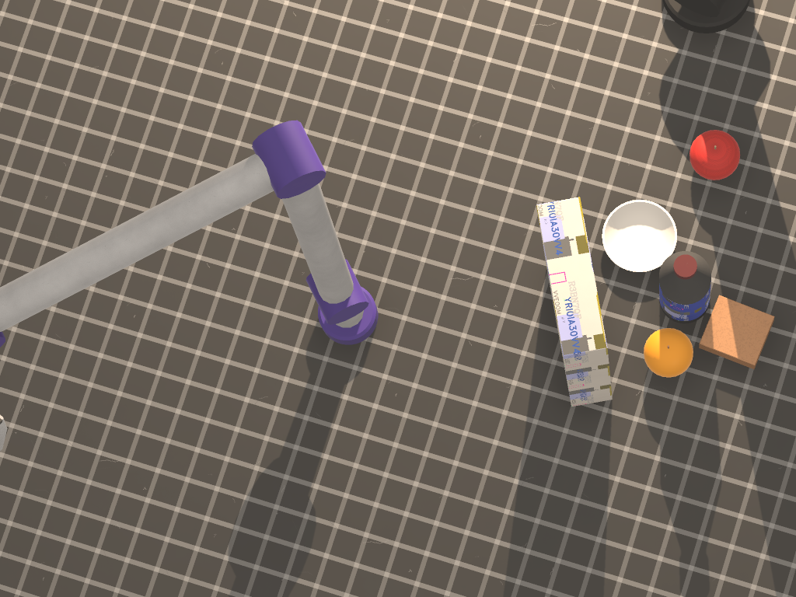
Measured from the camera, the bottle near (685, 287) is 12.4 feet away.
Straight-line distance, pixel (731, 156) to the box near (736, 332): 0.8 feet.
Along the camera's viewing axis, the bowl near (639, 235) is 12.9 feet out.
